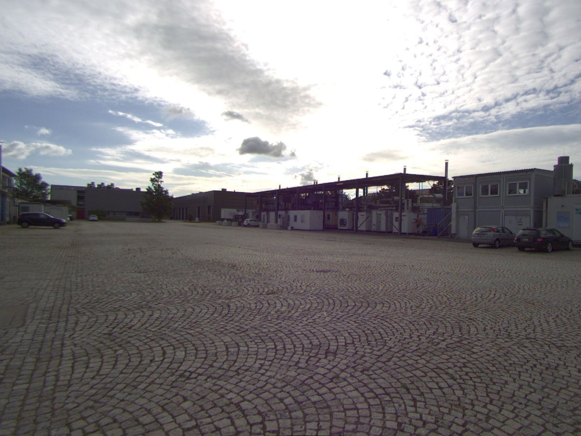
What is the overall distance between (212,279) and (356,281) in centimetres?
320

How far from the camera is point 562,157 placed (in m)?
26.2

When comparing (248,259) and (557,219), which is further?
(557,219)

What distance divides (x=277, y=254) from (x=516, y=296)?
8.34 metres

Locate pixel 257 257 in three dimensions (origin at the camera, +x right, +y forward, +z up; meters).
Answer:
(-1.13, 12.53, -1.32)

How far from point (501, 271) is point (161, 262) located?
9.92m

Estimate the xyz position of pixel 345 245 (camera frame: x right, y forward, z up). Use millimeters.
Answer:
(3060, 19707, -1489)

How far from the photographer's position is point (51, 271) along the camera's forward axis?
9.51 m

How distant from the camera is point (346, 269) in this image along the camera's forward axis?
31.7ft

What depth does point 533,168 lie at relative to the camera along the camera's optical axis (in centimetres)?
2797

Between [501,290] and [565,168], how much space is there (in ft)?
83.8

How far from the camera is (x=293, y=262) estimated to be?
1137 centimetres

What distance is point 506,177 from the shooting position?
1148 inches

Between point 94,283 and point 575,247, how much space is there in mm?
25797

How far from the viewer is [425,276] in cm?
865

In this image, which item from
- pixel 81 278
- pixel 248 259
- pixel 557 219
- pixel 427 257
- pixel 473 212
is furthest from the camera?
pixel 473 212

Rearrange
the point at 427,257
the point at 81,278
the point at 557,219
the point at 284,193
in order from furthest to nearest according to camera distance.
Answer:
the point at 284,193, the point at 557,219, the point at 427,257, the point at 81,278

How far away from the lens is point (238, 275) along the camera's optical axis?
28.5 feet

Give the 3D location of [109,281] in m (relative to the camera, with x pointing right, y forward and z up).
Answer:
(-3.79, 7.75, -1.28)

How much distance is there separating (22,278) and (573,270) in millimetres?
14640

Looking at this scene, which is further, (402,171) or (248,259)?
(402,171)

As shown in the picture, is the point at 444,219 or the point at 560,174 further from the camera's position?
the point at 444,219

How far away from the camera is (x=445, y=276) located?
875 centimetres
